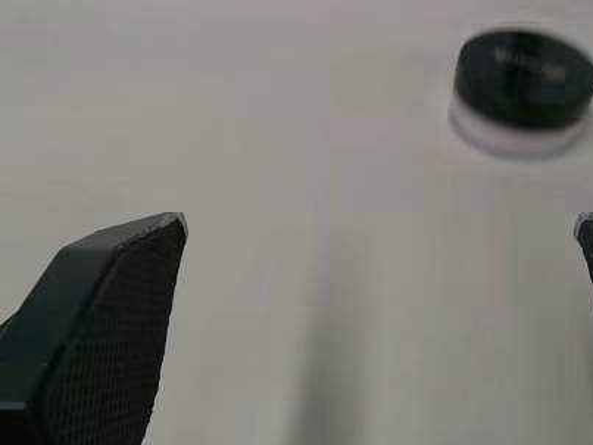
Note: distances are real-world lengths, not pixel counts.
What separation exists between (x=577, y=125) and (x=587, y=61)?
1.05 inches

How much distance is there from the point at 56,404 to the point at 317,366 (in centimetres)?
11.7

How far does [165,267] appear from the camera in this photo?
0.305ft

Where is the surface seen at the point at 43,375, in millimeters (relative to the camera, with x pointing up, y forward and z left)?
(-15, 60, 25)

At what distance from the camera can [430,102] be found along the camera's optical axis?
0.825 ft

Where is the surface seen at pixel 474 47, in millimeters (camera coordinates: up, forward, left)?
(73, 234, -74)

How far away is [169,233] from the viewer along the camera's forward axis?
95 mm

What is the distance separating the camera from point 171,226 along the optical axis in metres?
0.096

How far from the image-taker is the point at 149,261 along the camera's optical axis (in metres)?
0.086

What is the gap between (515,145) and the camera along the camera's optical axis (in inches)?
8.75

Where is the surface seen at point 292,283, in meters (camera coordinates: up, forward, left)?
(-0.019, 0.190, 0.001)

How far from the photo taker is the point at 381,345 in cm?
17.4

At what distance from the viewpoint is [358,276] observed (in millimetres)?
190

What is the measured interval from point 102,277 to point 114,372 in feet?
0.037

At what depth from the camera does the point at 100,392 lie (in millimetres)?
69

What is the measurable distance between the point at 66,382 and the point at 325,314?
0.410ft
